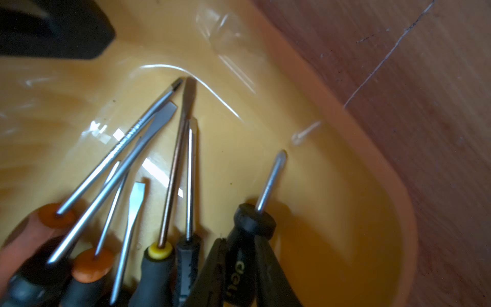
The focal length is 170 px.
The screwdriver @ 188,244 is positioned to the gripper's left.
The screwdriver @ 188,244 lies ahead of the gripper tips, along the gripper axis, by 16mm.
